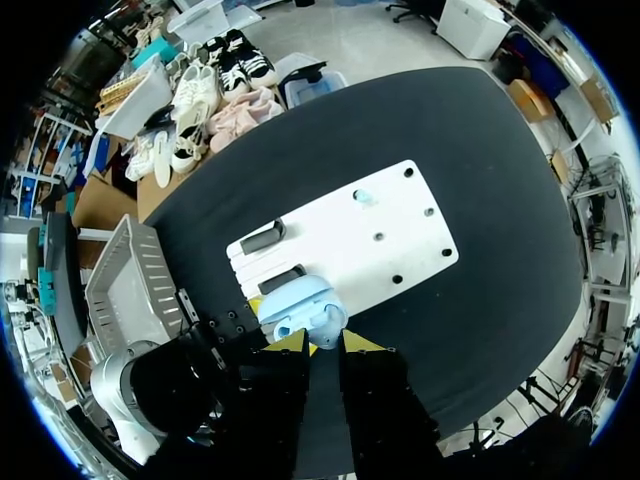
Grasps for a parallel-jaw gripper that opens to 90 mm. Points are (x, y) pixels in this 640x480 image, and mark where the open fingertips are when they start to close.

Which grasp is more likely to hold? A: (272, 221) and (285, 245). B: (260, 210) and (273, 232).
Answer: A

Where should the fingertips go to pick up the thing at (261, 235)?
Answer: [[262, 225], [274, 254]]

